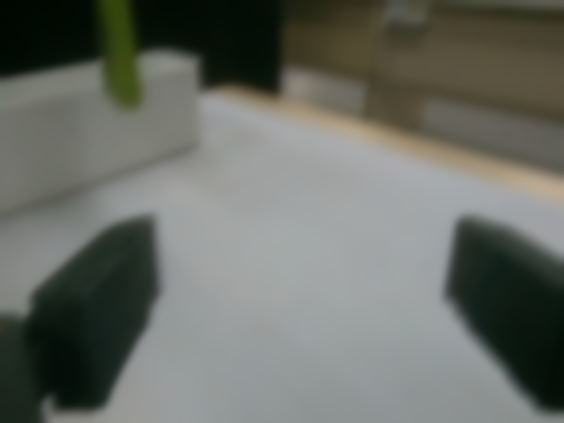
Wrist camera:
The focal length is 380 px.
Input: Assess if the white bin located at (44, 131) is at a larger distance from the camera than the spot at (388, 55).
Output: No.
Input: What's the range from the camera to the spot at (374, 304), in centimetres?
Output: Close to 25.5 cm.
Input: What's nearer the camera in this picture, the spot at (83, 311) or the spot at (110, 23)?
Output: The spot at (83, 311) is nearer.
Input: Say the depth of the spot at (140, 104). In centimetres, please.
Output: 24.4 cm.
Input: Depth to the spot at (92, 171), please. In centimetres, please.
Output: The camera is 37.6 cm from the spot at (92, 171).
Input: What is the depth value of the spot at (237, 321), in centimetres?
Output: Roughly 24.3 cm.
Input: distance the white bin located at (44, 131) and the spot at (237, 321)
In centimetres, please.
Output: Estimated: 24.6 cm.
